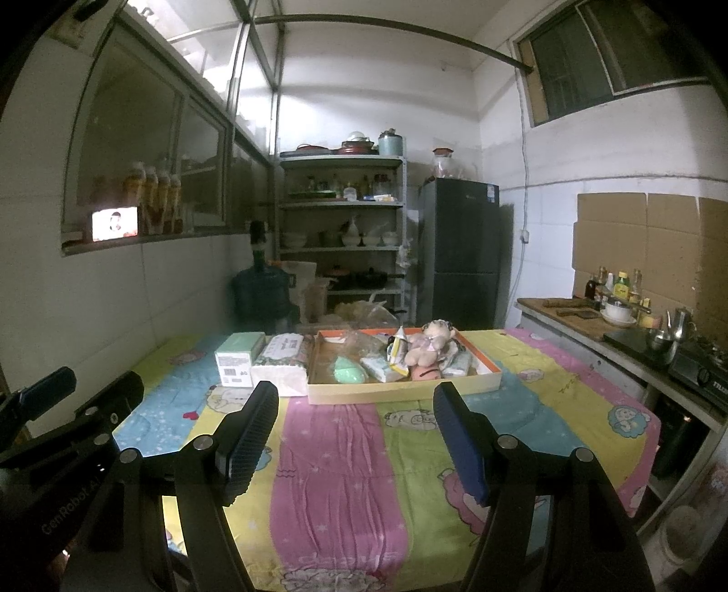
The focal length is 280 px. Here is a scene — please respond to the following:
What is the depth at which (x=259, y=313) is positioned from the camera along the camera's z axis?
3.855ft

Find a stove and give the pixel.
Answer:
(701, 369)

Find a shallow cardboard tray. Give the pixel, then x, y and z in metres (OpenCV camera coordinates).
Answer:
(405, 390), at (0.067, 0.114, 0.386)

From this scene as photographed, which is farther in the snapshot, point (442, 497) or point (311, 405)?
point (311, 405)

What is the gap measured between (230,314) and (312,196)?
4.227ft

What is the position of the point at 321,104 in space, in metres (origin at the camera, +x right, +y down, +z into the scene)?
(-0.347, -1.948, 2.097)

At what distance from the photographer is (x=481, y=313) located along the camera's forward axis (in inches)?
86.91

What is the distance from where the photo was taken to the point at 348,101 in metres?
2.110

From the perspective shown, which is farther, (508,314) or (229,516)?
(508,314)

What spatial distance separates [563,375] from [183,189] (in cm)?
126.8

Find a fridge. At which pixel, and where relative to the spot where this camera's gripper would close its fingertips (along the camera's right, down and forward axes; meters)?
(464, 255), offset (0.819, -0.465, 1.904)

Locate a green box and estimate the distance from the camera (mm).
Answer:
(239, 358), 409 mm

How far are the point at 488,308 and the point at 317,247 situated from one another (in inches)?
59.79

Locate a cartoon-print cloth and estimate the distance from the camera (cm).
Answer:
[337,474], 25.9 cm

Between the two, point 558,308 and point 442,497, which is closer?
point 442,497

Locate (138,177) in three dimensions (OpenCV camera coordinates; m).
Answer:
(-0.514, -0.310, 0.444)

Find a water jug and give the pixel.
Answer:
(262,296)

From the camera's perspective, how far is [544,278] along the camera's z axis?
1.713 m

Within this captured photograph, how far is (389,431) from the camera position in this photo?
0.326 meters

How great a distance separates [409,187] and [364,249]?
0.798 metres

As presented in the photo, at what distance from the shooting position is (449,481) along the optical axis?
0.240 m

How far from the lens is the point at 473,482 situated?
0.228 ft

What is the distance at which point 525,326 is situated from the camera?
125.5cm
